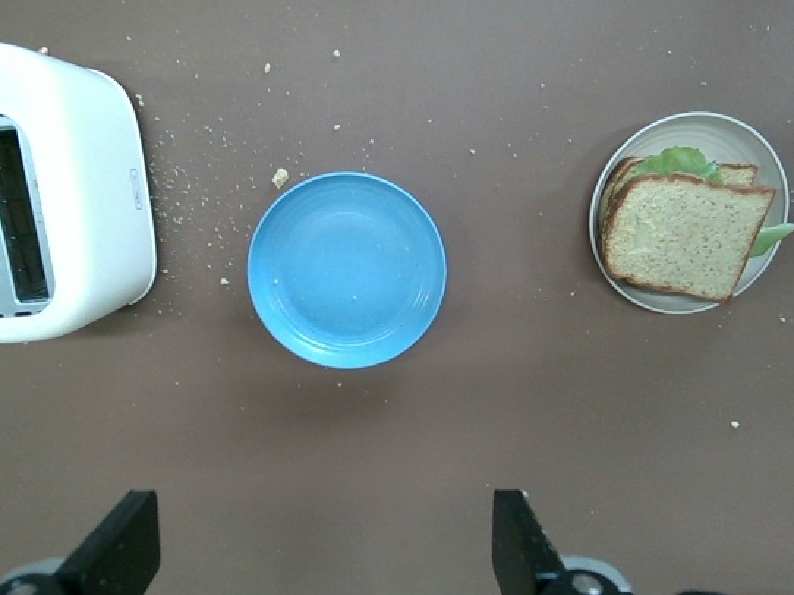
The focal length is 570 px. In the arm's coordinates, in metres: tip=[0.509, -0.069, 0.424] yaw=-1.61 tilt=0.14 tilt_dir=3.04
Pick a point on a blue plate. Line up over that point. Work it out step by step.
Blue plate: at (347, 260)
Where the gripper would land: (357, 255)
Offset right in the picture ≈ -0.010 m
Offset up in the picture ≈ -0.004 m
Picture right, in the arm's axes = (cos(yaw), sin(yaw)) = (cos(-1.61), sin(-1.61)) = (-0.039, -0.999)
Picture up, in the arm's axes = (-sin(yaw), cos(yaw)) = (0.999, -0.039)
Move = offset right × picture right + offset up × picture up = -0.010 × (-0.039, -0.999) + (-0.004) × (0.999, -0.039) = (-0.004, 0.010) m
Goal = tip + move = (0.509, -0.069) + (-0.004, 0.010) = (0.505, -0.059) m
Distance to move = √((-0.004)² + 0.010²) = 0.011 m
Lined up already (within 0.02 m)? 0.011 < 0.02, so yes
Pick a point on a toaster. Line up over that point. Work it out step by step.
Toaster: at (18, 157)
Where the gripper would land: (357, 255)
Offset right in the picture ≈ -0.258 m
Offset up in the picture ≈ 0.103 m
Picture right, in the arm's axes = (cos(yaw), sin(yaw)) = (cos(-1.61), sin(-1.61)) = (-0.039, -0.999)
Picture up, in the arm's axes = (-sin(yaw), cos(yaw)) = (0.999, -0.039)
Move = offset right × picture right + offset up × picture up = -0.258 × (-0.039, -0.999) + 0.103 × (0.999, -0.039) = (0.113, 0.254) m
Goal = tip + move = (0.509, -0.069) + (0.113, 0.254) = (0.622, 0.185) m
Distance to move = √(0.113² + 0.254²) = 0.278 m
Lined up already (within 0.02 m)? 0.278 ≥ 0.02, so no
